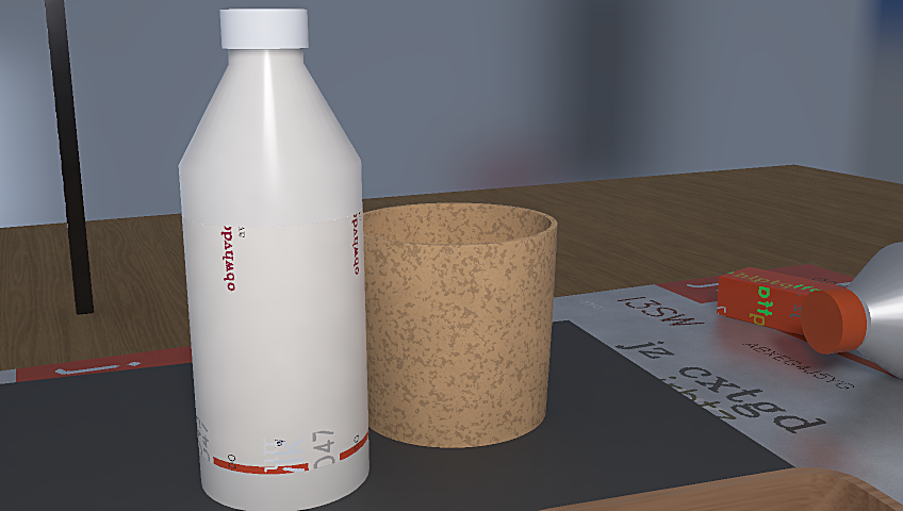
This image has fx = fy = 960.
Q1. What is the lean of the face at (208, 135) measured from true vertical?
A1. 29 degrees.

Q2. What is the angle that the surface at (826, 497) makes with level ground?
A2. 90 degrees.

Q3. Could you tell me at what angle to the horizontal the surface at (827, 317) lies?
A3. 90 degrees.

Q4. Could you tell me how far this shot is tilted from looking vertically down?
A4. 76 degrees.

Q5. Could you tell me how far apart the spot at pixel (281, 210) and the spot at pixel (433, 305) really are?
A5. 0.09 m.

